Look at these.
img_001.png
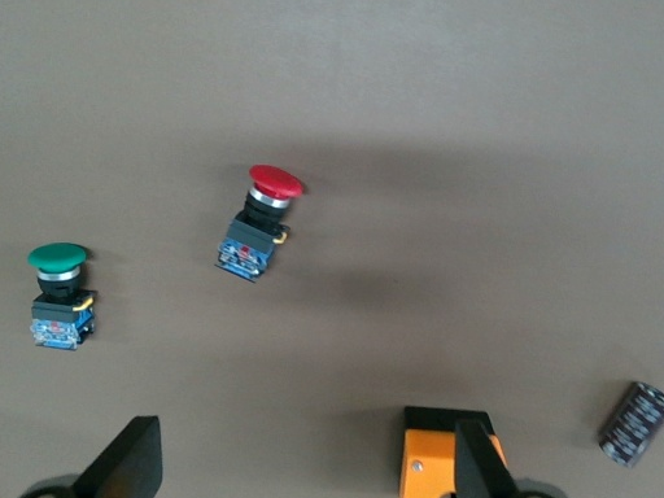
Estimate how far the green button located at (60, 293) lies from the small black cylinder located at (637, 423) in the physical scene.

0.453m

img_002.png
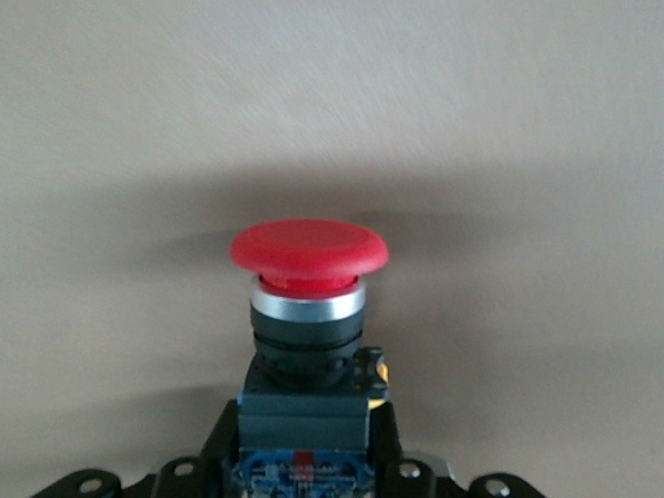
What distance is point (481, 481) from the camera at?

0.110m

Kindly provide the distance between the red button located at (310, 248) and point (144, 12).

0.085m

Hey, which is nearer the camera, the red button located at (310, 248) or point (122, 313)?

the red button located at (310, 248)

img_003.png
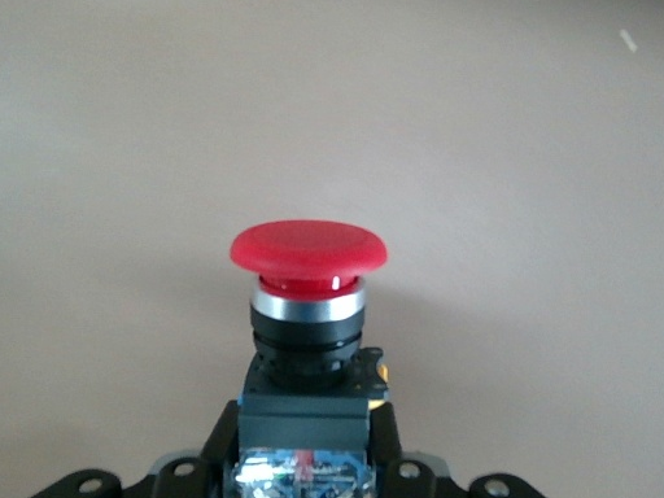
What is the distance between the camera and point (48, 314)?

0.433m

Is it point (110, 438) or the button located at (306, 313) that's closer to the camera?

the button located at (306, 313)

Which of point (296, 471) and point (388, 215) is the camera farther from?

point (388, 215)

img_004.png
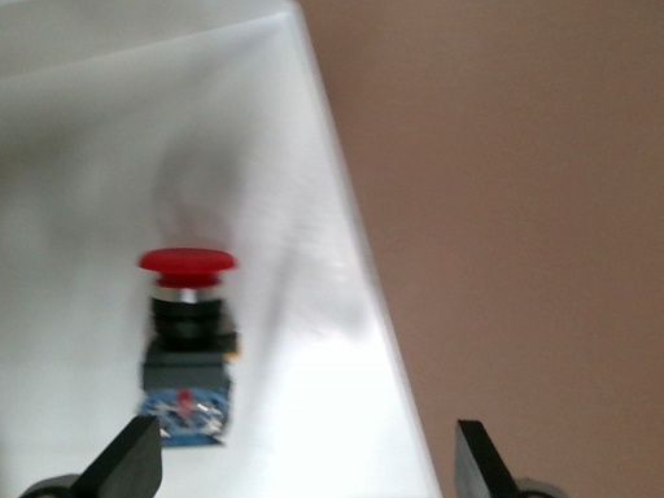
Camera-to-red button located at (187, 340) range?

0.222m

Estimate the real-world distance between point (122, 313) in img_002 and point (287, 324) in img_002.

0.068m

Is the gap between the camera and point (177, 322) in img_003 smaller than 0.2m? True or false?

false

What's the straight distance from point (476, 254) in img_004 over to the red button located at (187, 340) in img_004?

0.252m

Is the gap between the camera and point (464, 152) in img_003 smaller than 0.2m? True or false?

false

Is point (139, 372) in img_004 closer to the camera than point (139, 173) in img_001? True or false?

true

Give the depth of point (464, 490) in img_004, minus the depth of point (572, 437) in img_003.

-0.257m

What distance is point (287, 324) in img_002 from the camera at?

0.122m

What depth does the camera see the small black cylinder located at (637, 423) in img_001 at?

0.380m

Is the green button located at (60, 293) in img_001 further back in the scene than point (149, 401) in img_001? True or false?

false

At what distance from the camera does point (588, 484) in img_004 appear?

0.417m

